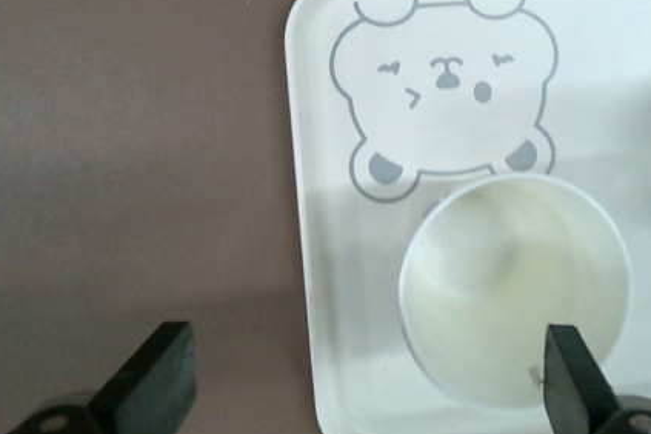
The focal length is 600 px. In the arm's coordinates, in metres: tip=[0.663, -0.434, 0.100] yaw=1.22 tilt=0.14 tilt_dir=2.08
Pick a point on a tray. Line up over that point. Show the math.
Tray: pixel (611, 70)
Where the gripper would land: (362, 276)
Offset right in the image ≈ 0.116 m
Offset up in the image ≈ 0.091 m
Image right, in the arm's axes = (cos(yaw), sin(yaw)) = (cos(1.22), sin(1.22)) = (0.344, 0.939)
Image up, in the arm's axes = (-sin(yaw), cos(yaw)) = (-0.939, 0.344)
Move = offset right × image right + offset up × image up = 0.116 × (0.344, 0.939) + 0.091 × (-0.939, 0.344) = (-0.046, 0.140) m
New position = tip + move = (0.663, -0.434) + (-0.046, 0.140) = (0.617, -0.294) m
Distance to move = √((-0.046)² + 0.140²) = 0.147 m
Lined up before the move (within 0.02 m)? 0.147 ≥ 0.02, so no
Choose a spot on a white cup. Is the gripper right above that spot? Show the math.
White cup: pixel (516, 254)
Where the gripper would land: (362, 276)
Offset right in the image ≈ 0.070 m
Offset up in the image ≈ 0.007 m
Image right, in the arm's axes = (cos(yaw), sin(yaw)) = (cos(1.22), sin(1.22)) = (0.344, 0.939)
Image up, in the arm's axes = (-sin(yaw), cos(yaw)) = (-0.939, 0.344)
Move = offset right × image right + offset up × image up = 0.070 × (0.344, 0.939) + 0.007 × (-0.939, 0.344) = (0.018, 0.068) m
New position = tip + move = (0.663, -0.434) + (0.018, 0.068) = (0.681, -0.366) m
Distance to move = √(0.018² + 0.068²) = 0.070 m
Lined up (within 0.02 m)? 0.070 ≥ 0.02, so no
